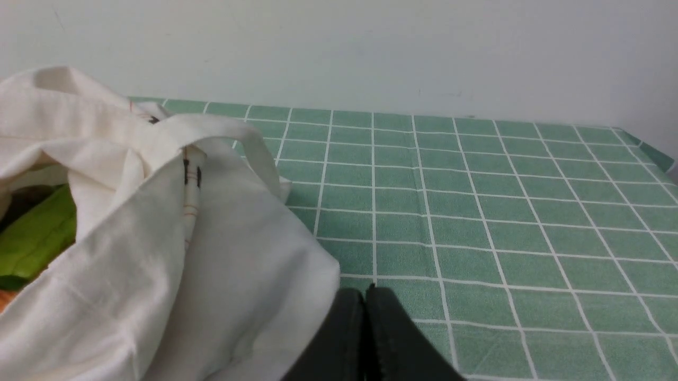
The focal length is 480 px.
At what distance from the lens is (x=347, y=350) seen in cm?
8.5

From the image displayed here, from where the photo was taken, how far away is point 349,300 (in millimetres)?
106
